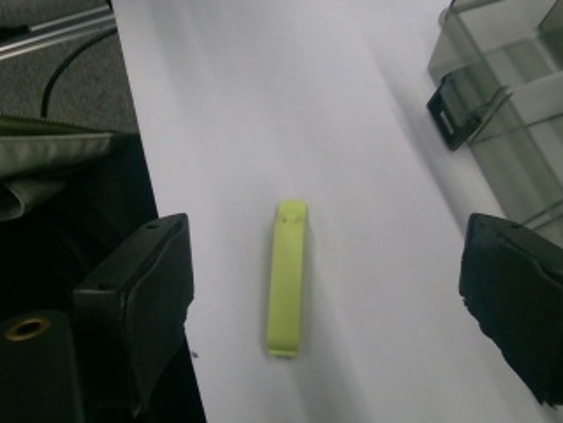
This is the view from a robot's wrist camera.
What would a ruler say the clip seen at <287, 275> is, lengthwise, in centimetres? I'd guess 6.7 centimetres.
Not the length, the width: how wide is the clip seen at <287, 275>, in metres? Close to 0.014 metres.
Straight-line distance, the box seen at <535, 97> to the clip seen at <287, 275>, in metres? It's about 0.126 metres.
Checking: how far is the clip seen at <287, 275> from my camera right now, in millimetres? The camera is 159 millimetres from the clip seen at <287, 275>.
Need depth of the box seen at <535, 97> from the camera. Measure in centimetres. Close to 15.7 centimetres.
